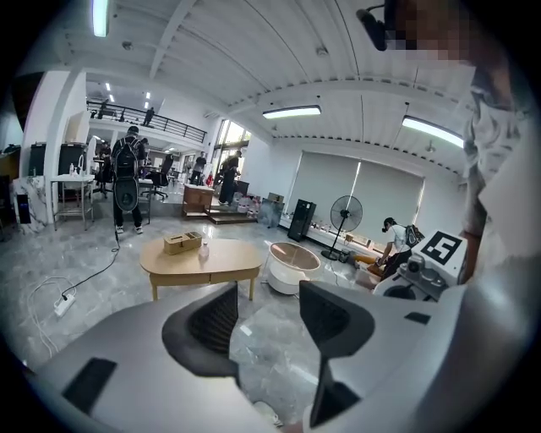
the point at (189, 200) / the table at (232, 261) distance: 2.24 m
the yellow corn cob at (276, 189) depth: no yellow corn cob in this image
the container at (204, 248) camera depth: 0.93 m
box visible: yes
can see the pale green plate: no
